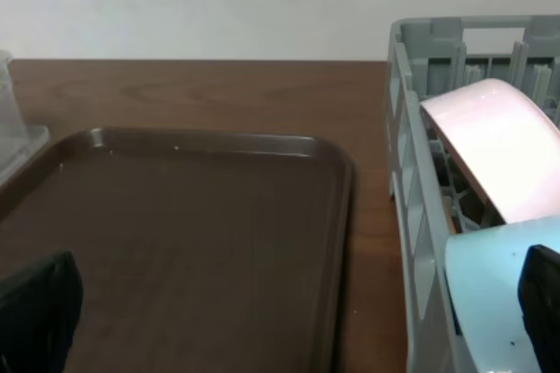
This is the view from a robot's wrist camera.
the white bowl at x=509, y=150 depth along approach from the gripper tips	128 mm
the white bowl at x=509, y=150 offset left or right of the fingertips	110 mm to the right
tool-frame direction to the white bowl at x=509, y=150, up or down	down
